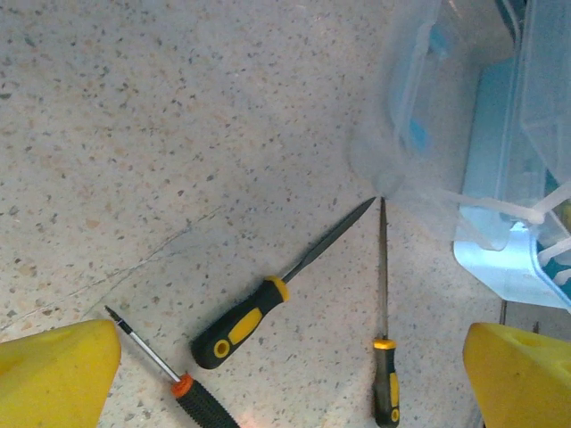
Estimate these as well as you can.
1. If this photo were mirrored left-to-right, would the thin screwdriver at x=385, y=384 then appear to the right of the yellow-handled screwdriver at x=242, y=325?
No
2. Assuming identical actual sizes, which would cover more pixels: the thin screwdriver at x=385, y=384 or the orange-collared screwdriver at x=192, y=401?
The orange-collared screwdriver
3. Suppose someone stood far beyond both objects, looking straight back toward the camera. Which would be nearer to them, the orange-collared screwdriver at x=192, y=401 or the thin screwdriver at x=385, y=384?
The thin screwdriver
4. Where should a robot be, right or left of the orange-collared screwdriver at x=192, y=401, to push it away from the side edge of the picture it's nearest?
Left
